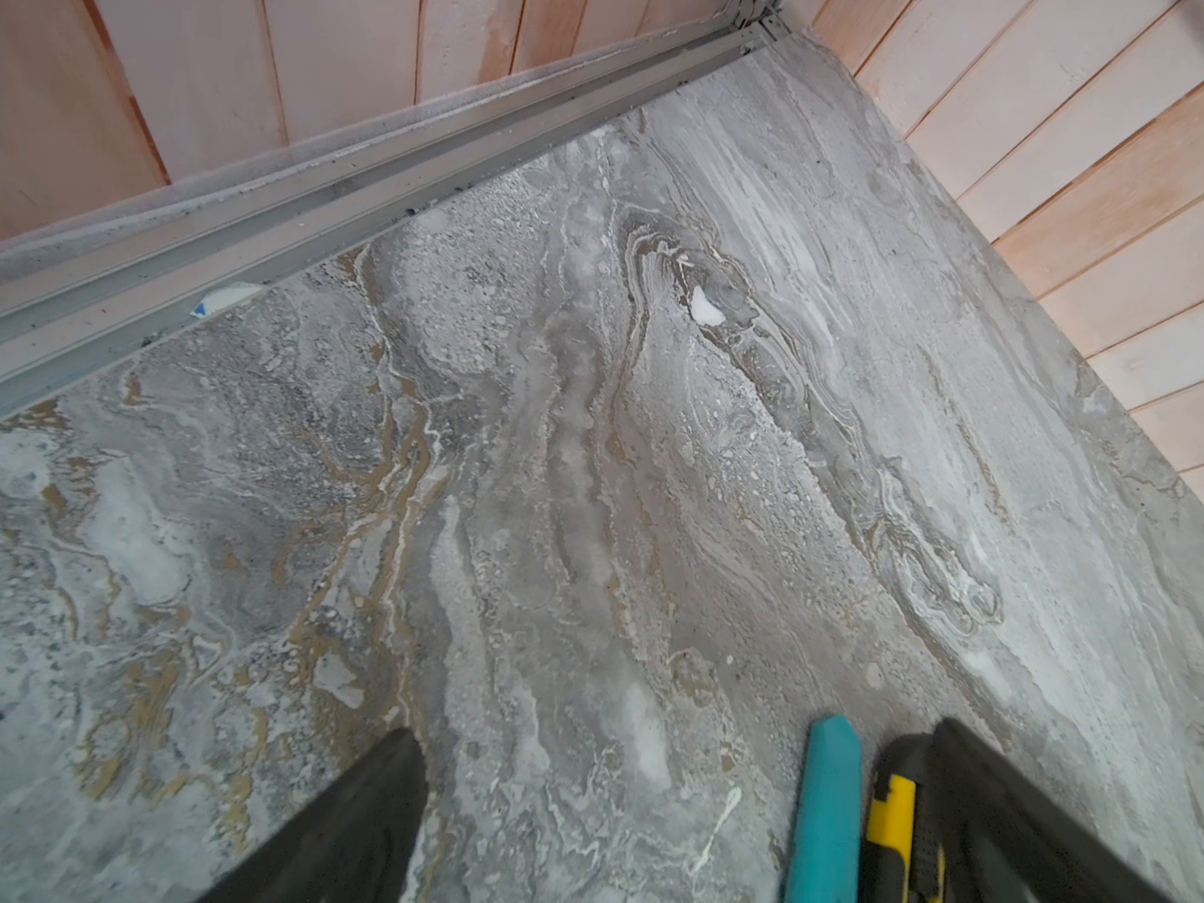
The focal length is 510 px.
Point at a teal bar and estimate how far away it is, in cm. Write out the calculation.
Pixel: (828, 821)
Endpoints: (799, 808), (861, 811)
Apparent span = sqrt((861 - 799)**2 + (811 - 808)**2) = 62 px
Physical span ~ 2.4 cm
Distance from the camera = focal length * physical span / apparent span = 510 * 2.4 / 62 = 19.7 cm
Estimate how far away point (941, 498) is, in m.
0.299
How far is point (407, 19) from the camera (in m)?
0.240
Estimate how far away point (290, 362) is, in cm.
16.9
